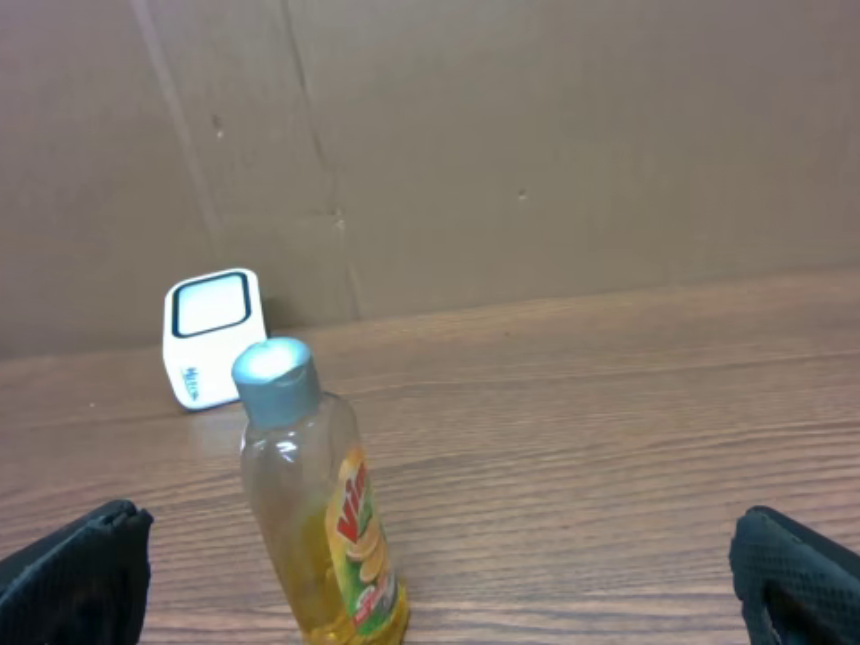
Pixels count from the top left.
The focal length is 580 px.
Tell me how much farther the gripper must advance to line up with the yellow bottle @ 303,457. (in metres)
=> about 0.113 m
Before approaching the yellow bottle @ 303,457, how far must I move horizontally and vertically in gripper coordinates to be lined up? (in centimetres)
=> 6.0 cm left, 7.2 cm down
